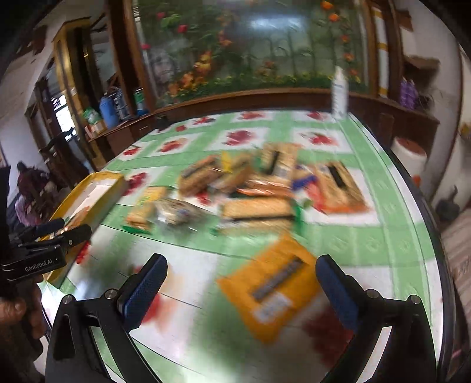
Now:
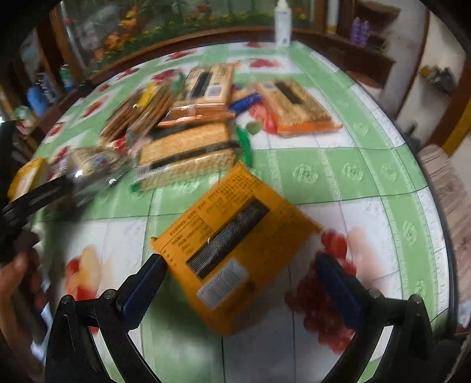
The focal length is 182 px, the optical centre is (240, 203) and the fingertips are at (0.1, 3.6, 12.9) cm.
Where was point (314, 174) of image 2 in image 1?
[343, 245]
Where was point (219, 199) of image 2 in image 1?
[273, 255]
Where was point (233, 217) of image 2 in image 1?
[282, 267]
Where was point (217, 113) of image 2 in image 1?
[283, 191]
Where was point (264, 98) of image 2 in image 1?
[317, 179]
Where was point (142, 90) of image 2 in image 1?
[222, 157]
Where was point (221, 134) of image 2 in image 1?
[283, 208]
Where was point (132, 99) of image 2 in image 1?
[212, 161]
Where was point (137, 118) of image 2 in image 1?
[218, 178]
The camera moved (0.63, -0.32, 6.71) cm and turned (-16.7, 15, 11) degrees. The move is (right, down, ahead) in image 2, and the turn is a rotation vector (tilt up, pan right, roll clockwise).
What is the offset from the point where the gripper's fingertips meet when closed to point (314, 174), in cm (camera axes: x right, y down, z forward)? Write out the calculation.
Match in image 1: (343, 245)
Lens distortion: too large to triangulate
Depth ≈ 14.7 cm
Right of the camera ≈ 6.5 cm
Down from the camera ≈ -2.4 cm
From the fingertips = (right, down, depth) - fingertips = (6.5, -2.4, 14.7) - (0.1, 3.6, 12.9) = (6.4, -6.0, 1.8) cm
If I closed now, would that point be between the fingertips? no
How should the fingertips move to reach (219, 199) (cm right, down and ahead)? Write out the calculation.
Match in image 1: (273, 255)
Lens distortion: too large to triangulate
Depth ≈ 11.9 cm
Right of the camera = (x - centre x) * depth / focal length = (219 - 240) * 11.9 / 182 = -1.4 cm
Down from the camera = (y - centre y) * depth / focal length = (199 - 203) * 11.9 / 182 = -0.3 cm
From the fingertips = (right, down, depth) - fingertips = (-1.4, -0.3, 11.9) - (0.1, 3.6, 12.9) = (-1.5, -3.9, -1.0) cm
If I closed now, would that point be between the fingertips? no
